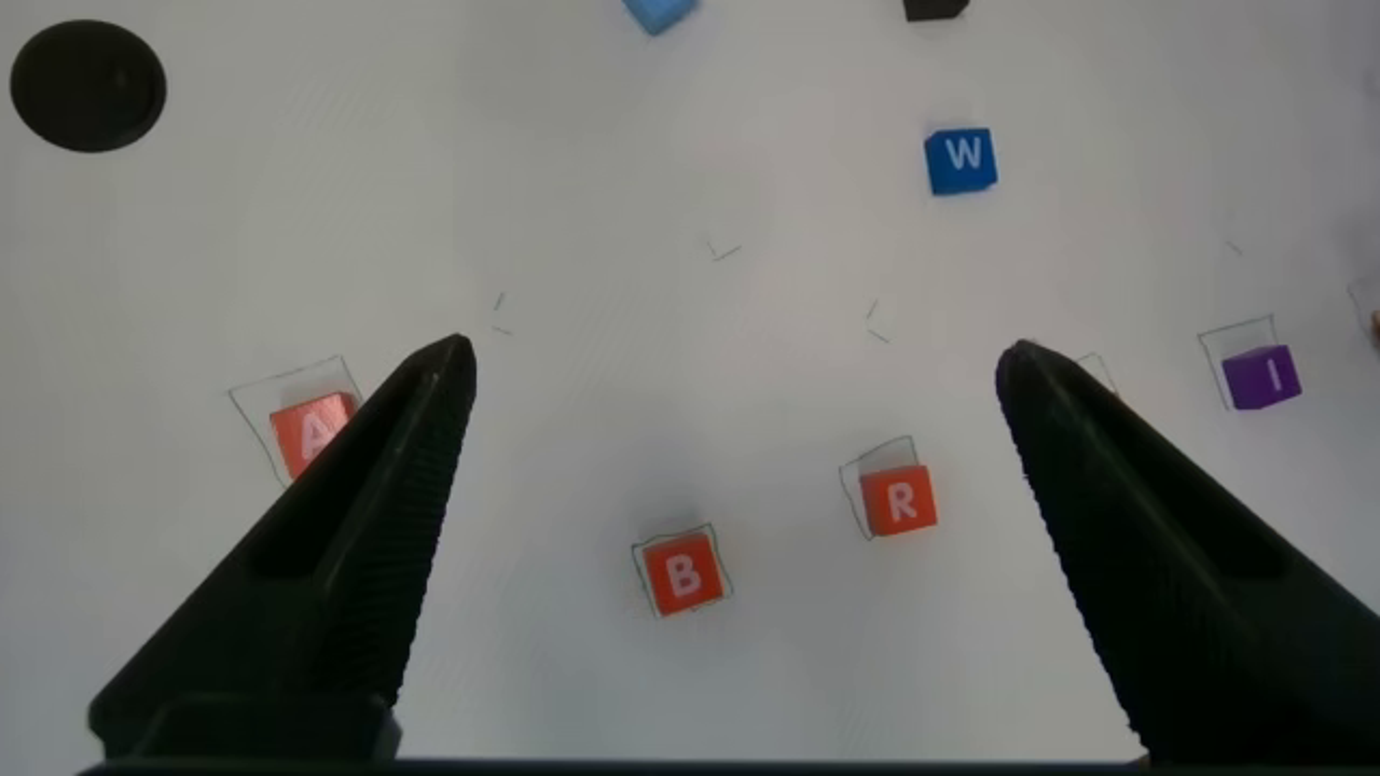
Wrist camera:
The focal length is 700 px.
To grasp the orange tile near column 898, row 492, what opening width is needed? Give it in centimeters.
About 3.3 cm.
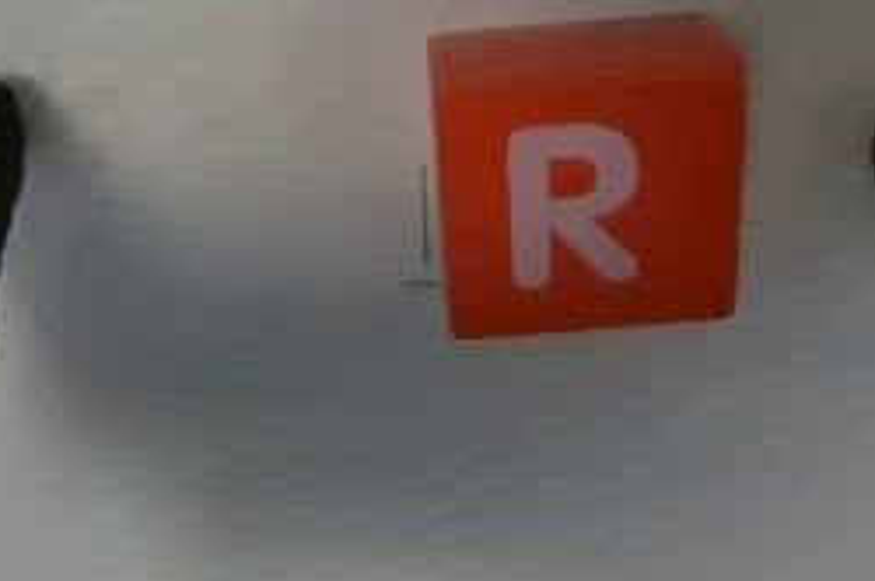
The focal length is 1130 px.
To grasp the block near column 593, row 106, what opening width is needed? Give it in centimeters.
About 2.9 cm.
